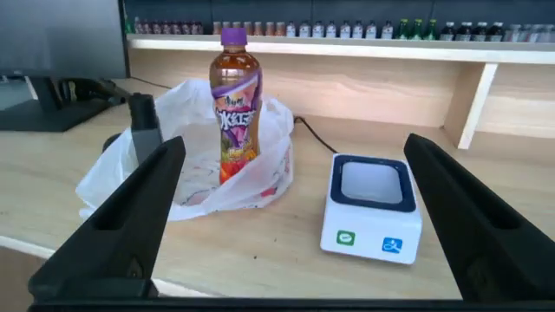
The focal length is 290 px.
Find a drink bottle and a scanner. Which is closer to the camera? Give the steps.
Drink bottle: pixel (236, 95), depth ~ 32.2 cm
Scanner: pixel (371, 208), depth ~ 28.9 cm
Comparison: 28.9 < 32.2
Closer: scanner
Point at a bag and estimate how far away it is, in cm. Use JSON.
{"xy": [199, 165], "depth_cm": 47.3}
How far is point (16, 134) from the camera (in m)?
0.59
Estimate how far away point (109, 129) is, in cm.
61.6
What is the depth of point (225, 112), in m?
0.33
